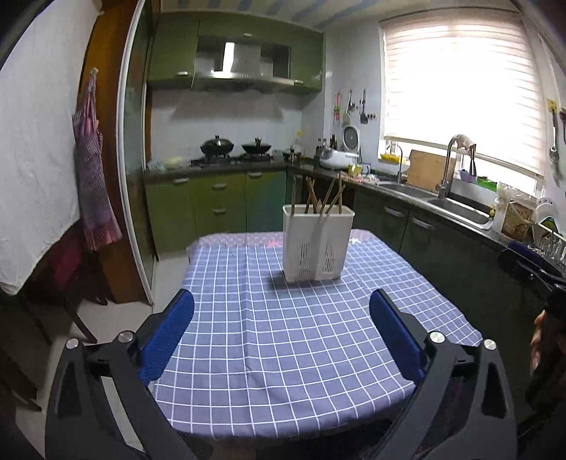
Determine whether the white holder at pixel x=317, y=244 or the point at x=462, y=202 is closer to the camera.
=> The white holder at pixel x=317, y=244.
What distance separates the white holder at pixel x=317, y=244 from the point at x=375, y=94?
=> About 1.79 m.
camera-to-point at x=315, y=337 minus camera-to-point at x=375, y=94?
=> About -1.17 m.
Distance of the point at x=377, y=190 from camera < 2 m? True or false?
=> True.
